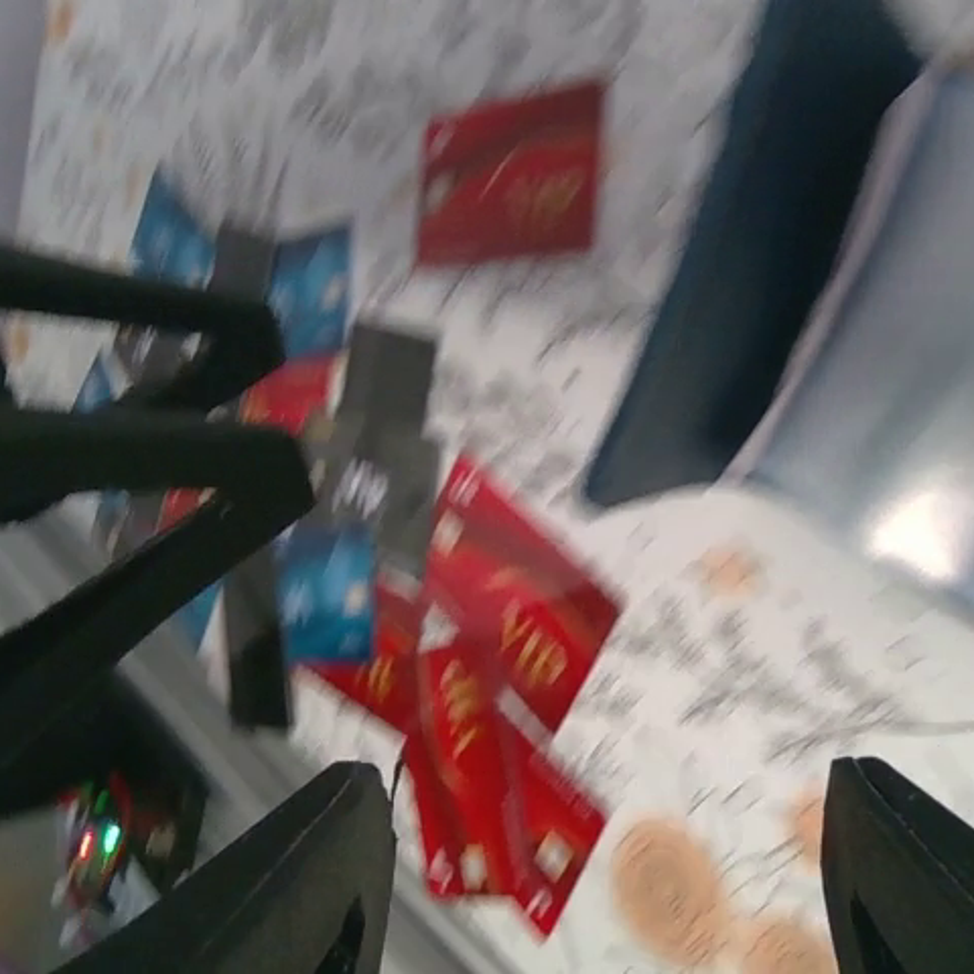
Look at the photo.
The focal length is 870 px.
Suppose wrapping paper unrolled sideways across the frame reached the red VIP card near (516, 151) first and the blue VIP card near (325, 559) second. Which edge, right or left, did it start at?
Right
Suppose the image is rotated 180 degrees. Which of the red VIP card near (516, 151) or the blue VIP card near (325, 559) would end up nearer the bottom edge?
The red VIP card
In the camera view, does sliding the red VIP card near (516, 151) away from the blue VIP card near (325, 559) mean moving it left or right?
Right
